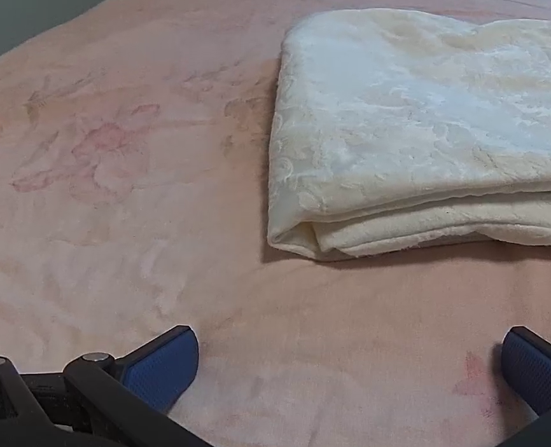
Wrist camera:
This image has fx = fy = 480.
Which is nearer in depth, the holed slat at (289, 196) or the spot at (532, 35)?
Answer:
I can't see the holed slat here.
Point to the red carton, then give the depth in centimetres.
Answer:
This photo doesn't show any red carton.
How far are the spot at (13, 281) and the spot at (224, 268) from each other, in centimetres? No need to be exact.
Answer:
10 cm
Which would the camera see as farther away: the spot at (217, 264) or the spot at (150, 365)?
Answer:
The spot at (217, 264)
